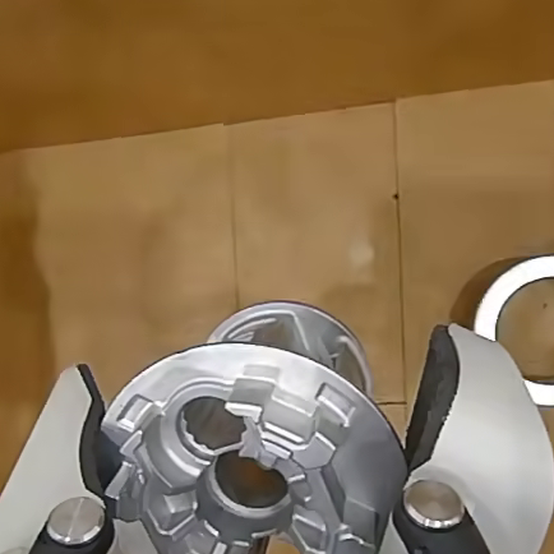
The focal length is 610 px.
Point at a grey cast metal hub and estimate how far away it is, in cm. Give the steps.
Location: (324, 452)
Opposite edges: (137, 521), (387, 421)
Span in the image = √((387 − 137)² + (521 − 421)²) = 269 px
Physical span ≈ 4.8 cm
Distance from the camera = focal length × physical span ÷ span in the image = 610 × 4.8 ÷ 269 = 10.9 cm
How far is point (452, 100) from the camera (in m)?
0.214
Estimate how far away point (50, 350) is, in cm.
25.0
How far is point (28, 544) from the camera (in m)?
0.089
